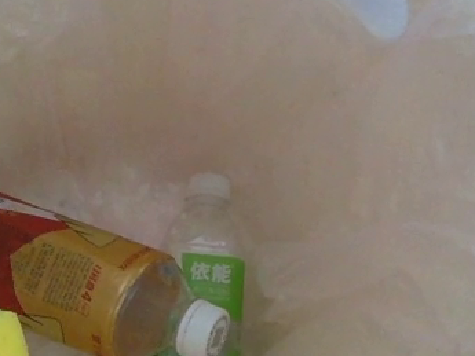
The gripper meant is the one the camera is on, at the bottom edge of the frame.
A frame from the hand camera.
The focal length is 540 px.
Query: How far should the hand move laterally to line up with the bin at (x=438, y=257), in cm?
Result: Right: 4.8cm
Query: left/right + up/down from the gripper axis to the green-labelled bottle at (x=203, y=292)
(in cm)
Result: Left: 5.7cm / down: 17.1cm
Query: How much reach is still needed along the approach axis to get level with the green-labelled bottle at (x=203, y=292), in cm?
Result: 20.0cm
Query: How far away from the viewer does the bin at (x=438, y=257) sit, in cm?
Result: 17.9cm
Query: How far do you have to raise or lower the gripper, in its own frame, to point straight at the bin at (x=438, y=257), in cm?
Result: Down: 4.3cm
